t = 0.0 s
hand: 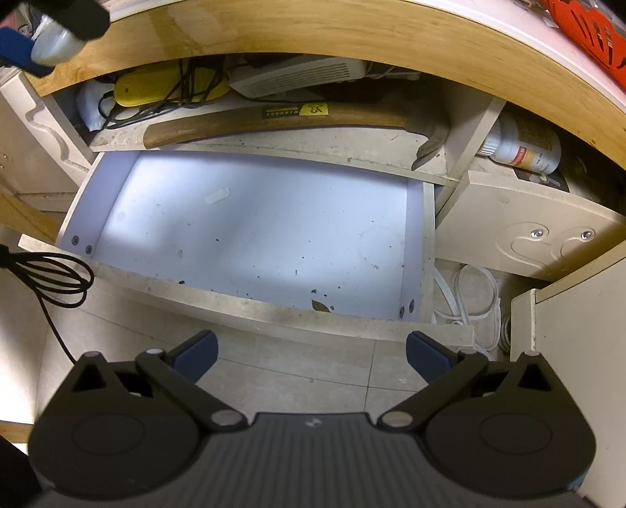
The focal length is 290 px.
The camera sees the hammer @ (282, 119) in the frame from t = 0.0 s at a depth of 24.9 cm.
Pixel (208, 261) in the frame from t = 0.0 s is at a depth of 31.0 cm.
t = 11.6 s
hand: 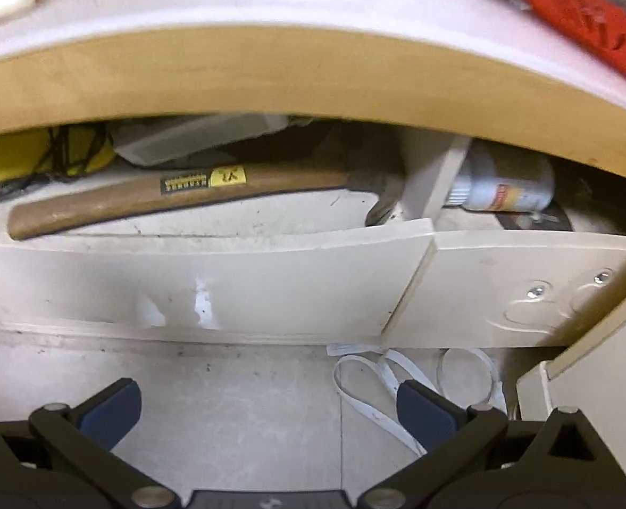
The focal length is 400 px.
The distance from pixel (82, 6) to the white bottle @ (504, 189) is 31.4 cm.
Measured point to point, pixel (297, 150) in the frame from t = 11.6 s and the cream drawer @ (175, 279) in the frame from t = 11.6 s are 14.2 cm apart.
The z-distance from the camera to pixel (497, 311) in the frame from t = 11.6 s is 31.9 cm.
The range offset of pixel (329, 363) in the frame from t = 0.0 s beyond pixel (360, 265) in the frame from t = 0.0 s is 5.6 cm.
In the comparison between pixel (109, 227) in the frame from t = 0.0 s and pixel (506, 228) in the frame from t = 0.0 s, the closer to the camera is pixel (506, 228) in the frame from t = 0.0 s.
